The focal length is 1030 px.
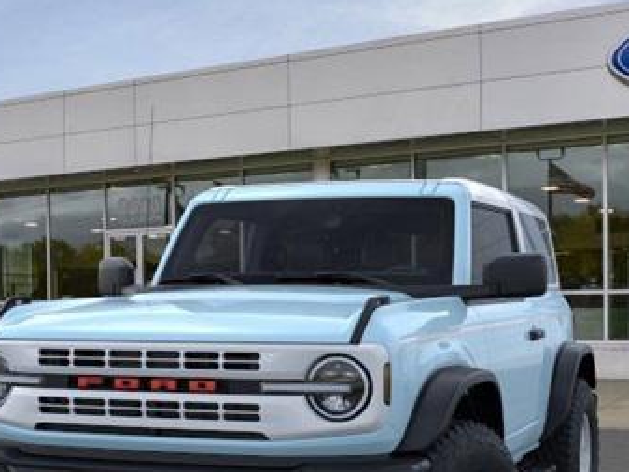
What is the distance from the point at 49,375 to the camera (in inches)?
150

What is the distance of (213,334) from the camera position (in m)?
3.61

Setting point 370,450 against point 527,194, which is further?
point 527,194

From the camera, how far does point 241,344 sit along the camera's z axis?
355cm

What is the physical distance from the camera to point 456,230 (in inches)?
192

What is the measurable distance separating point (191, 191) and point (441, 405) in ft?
52.9

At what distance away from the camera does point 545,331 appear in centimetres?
553

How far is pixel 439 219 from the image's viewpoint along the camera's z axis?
16.2 feet

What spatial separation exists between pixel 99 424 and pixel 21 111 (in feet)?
58.2

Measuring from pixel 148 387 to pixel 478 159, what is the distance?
1365cm

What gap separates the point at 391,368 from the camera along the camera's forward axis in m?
3.49

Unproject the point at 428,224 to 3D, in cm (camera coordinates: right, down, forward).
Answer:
(54, -5, 493)

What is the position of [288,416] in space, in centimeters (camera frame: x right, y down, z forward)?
(-9, 62, 347)

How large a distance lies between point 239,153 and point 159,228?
113 inches

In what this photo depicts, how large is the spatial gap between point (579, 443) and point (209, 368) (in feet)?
9.67

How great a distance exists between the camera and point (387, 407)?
347 cm

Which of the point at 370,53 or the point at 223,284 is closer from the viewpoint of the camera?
the point at 223,284

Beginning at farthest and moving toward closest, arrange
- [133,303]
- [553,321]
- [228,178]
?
[228,178]
[553,321]
[133,303]

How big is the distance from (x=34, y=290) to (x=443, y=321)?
61.0 feet

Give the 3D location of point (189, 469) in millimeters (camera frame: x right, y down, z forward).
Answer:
(-431, 804, 3501)

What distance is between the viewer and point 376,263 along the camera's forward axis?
15.9ft

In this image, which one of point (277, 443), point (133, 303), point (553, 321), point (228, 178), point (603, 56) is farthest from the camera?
point (228, 178)

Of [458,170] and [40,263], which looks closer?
[458,170]
